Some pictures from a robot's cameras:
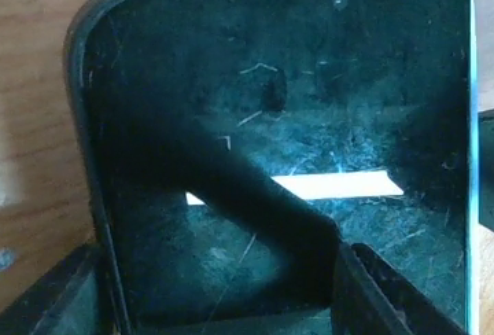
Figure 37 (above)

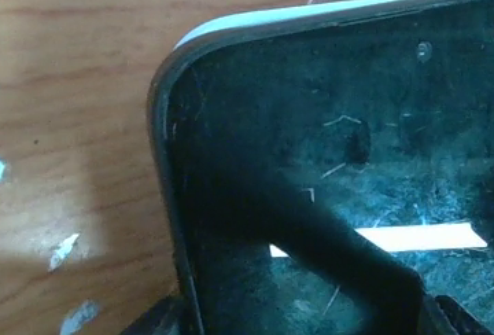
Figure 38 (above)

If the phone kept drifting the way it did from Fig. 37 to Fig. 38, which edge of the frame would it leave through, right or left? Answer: right
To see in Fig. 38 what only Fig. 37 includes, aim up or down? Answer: down
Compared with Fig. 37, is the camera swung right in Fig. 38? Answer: no
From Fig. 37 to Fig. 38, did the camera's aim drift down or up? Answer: up
